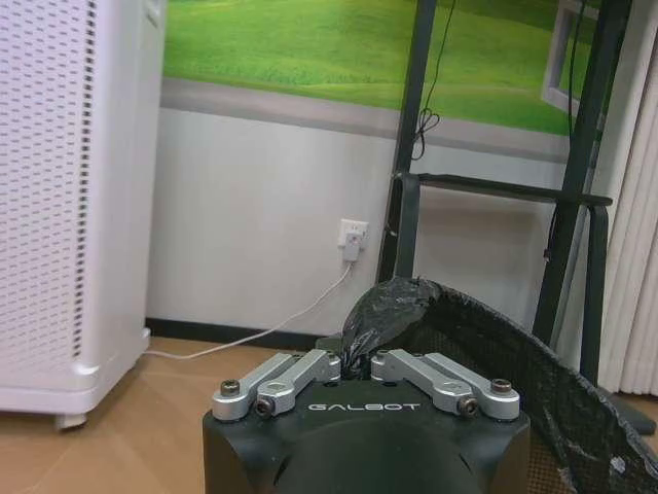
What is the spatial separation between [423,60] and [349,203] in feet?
1.45

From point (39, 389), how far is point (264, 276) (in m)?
0.65

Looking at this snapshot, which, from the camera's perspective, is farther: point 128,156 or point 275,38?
point 275,38

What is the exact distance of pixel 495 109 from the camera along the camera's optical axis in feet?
4.03

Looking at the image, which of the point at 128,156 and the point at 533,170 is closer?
the point at 128,156

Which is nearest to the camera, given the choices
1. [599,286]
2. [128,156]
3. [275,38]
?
[128,156]

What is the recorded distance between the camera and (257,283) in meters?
1.27

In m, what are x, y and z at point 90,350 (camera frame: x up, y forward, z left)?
(-0.179, 0.739, 0.439)

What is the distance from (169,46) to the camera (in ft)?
3.73

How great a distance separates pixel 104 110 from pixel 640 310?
4.834 feet

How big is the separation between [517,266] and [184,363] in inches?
41.95

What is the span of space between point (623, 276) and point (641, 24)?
707mm

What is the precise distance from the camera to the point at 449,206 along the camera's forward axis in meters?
1.26

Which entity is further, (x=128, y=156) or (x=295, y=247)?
(x=295, y=247)

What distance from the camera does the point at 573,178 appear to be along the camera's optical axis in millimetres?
1163

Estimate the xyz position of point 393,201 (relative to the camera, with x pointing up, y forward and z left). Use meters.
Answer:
(0.141, 1.103, -0.172)

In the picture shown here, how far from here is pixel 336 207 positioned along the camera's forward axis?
1.24 metres

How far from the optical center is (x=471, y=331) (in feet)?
0.96

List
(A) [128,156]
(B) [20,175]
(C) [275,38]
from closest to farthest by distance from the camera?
1. (B) [20,175]
2. (A) [128,156]
3. (C) [275,38]

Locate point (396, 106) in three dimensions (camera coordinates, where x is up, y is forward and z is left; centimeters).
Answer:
(43.8, 120.6, -19.8)

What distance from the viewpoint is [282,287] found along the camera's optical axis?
1.27 meters

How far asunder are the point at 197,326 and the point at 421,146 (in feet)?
2.91

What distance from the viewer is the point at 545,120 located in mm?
1243
